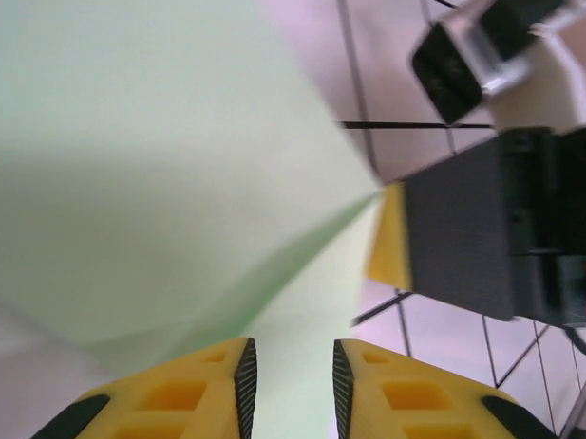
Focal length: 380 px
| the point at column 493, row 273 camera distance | 12 centimetres |
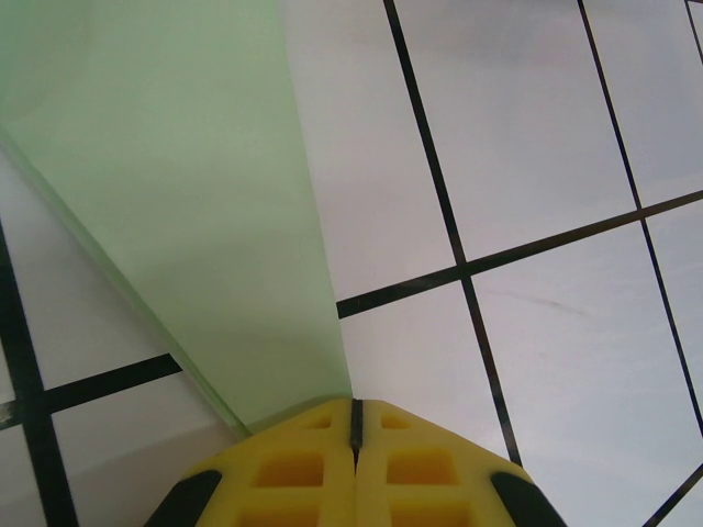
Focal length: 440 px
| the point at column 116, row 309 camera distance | 8 centimetres |
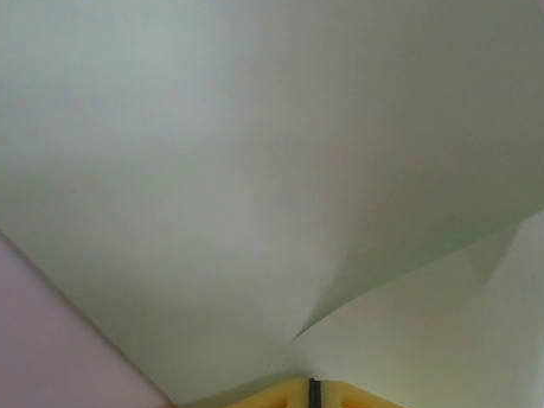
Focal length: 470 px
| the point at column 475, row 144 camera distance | 13 centimetres |
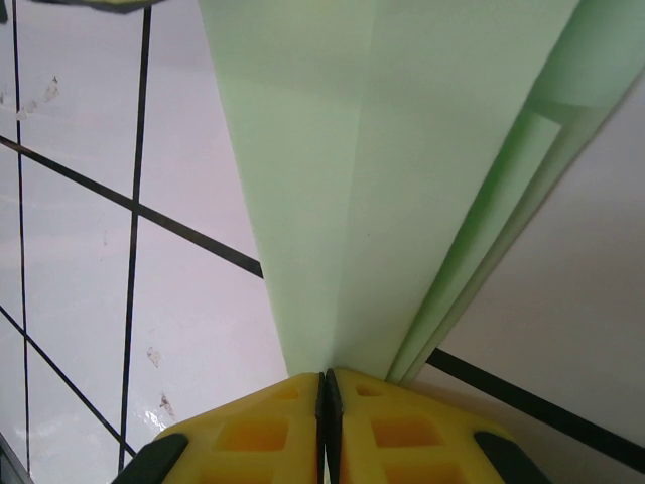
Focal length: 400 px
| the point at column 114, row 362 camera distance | 16 centimetres |
